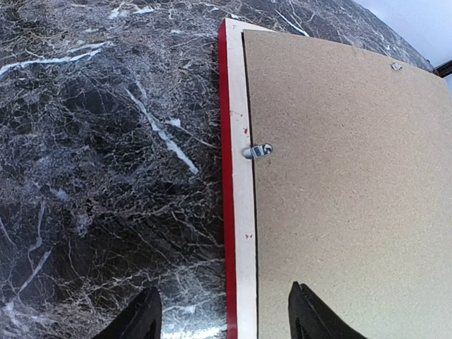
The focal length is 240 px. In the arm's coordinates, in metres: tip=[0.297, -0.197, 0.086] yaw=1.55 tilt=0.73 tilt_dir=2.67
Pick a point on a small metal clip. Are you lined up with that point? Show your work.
Small metal clip: at (259, 151)
Where the gripper would land if lowered vertically: (186, 270)
Error right in the image ≈ 0.041 m
Error up in the image ≈ 0.080 m
Image right, in the arm's axes = (cos(yaw), sin(yaw)) = (cos(1.55), sin(1.55)) = (0.021, 1.000)
Image up, in the arm's axes = (-sin(yaw), cos(yaw)) = (-1.000, 0.021)
Move = error right · image right + error up · image up = 0.041 · (0.021, 1.000) + 0.080 · (-1.000, 0.021) = (-0.079, 0.043) m
Goal = tip + move = (0.297, -0.197) + (-0.079, 0.043) = (0.218, -0.154) m
Distance to move = √((-0.079)² + 0.043²) = 0.090 m
Lined up (within 0.02 m)? 0.090 ≥ 0.02, so no
